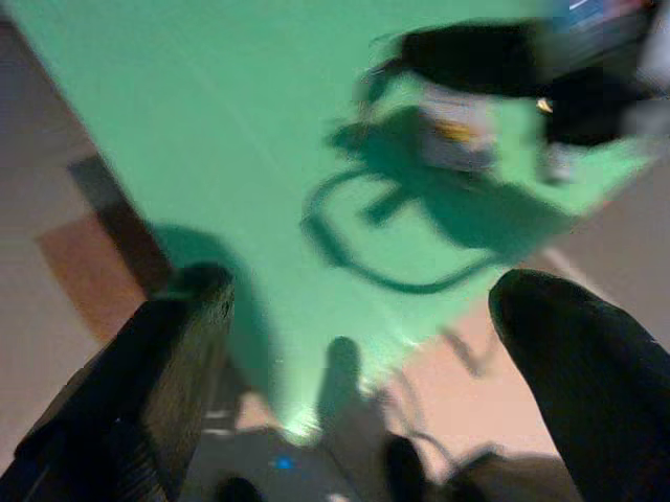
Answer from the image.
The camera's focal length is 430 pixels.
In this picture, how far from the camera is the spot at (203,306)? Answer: 0.079 m
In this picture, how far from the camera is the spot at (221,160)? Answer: 0.242 m
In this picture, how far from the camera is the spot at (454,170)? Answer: 0.272 m
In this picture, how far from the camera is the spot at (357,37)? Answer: 0.312 m
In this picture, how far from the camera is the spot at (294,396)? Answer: 0.196 m
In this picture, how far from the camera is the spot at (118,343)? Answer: 0.066 m
